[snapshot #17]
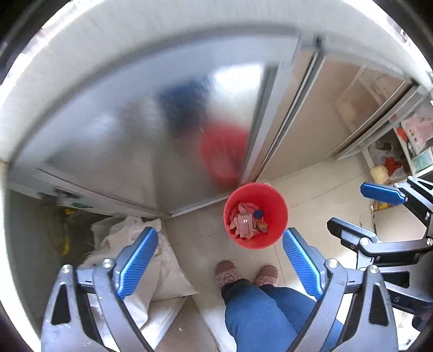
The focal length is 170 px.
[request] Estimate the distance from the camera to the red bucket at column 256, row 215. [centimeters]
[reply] Relative to the camera, the red bucket at column 256, row 215 sits at a depth of 65.2 centimeters.
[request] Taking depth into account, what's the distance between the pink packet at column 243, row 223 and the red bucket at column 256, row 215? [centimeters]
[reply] From the pink packet at column 243, row 223 to the red bucket at column 256, row 215 it is 6.3 centimeters.
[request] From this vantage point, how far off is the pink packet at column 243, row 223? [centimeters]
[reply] Looking through the camera, the pink packet at column 243, row 223 is about 63.7 centimeters away.
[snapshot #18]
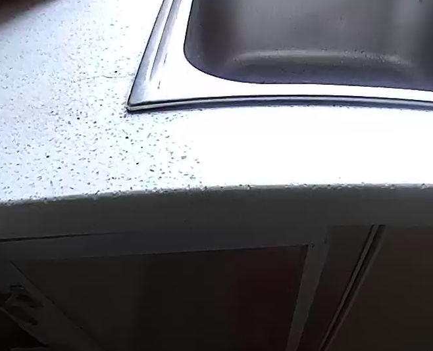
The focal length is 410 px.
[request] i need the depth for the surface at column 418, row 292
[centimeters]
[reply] The camera sees the surface at column 418, row 292 at a depth of 44.1 centimeters.
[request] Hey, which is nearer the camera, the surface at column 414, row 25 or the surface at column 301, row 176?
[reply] Measured from the camera, the closer of the surface at column 414, row 25 and the surface at column 301, row 176 is the surface at column 301, row 176.
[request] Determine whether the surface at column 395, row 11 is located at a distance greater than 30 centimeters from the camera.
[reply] yes
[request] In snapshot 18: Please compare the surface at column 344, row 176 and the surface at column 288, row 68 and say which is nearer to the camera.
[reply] In the depth comparison of the surface at column 344, row 176 and the surface at column 288, row 68, the closer one is the surface at column 344, row 176.
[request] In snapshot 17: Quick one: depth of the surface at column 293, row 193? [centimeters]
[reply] The z-distance from the camera to the surface at column 293, row 193 is 73.6 centimeters.
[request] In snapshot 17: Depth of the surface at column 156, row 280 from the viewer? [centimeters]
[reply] The surface at column 156, row 280 sits 50.8 centimeters from the camera.
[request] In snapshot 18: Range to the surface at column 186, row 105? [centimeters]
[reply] From the lens, the surface at column 186, row 105 is about 29.9 centimeters away.
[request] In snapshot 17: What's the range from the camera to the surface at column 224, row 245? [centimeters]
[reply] Measured from the camera, the surface at column 224, row 245 is 70.5 centimeters away.
